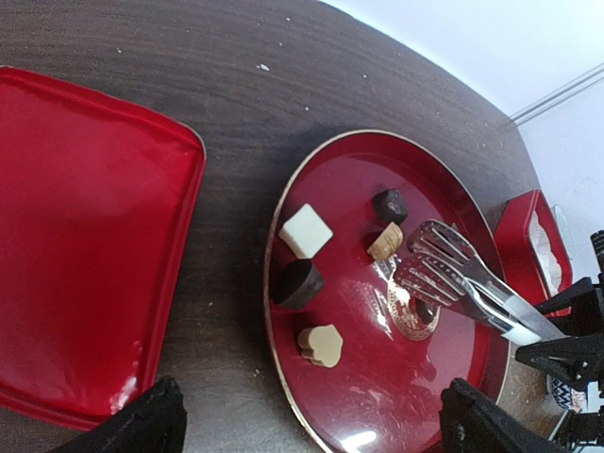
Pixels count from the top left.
What distance separates the surface at (242,185) from the surface at (101,407), in centimeters?
16.2 centimeters

The surface at (537,393) and the surface at (555,41): which is further from the camera?
the surface at (555,41)

For this image, is the surface at (242,185) less than 10 centimeters away from the camera? Yes or no?
no

So how far away from us is the surface at (101,407) in this picture, in centimeters?
12.3 centimeters

In three-dimensional space, how far apart are the surface at (142,41) and the surface at (499,250), in centimeters?
45.2 centimeters

If I drew a straight line from the surface at (537,393) to the surface at (555,41), how long would it be, in centimeters?
68.3 centimeters

What's the depth of the surface at (499,250) in this frame, in centimeters?
36.7 centimeters

Who is nearer to the camera, the surface at (526,41) or the surface at (142,41)?
the surface at (142,41)

